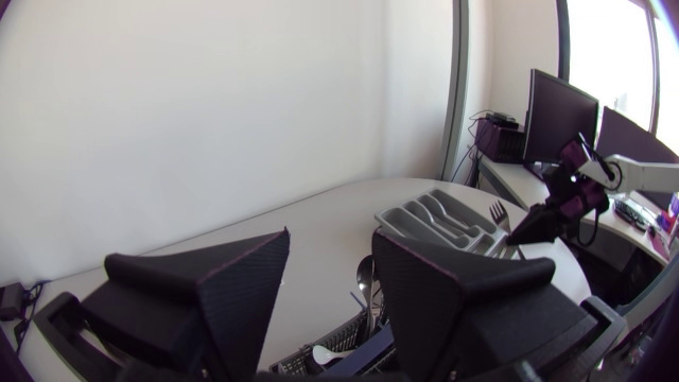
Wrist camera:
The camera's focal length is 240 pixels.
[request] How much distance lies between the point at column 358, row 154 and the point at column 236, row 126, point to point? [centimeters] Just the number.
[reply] 47.4
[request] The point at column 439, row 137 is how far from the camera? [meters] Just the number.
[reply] 1.266
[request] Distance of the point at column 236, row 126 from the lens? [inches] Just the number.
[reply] 23.3
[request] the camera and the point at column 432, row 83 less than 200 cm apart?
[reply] yep
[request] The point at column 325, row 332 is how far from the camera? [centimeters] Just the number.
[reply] 37.0
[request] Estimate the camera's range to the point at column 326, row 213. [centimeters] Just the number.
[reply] 72.2
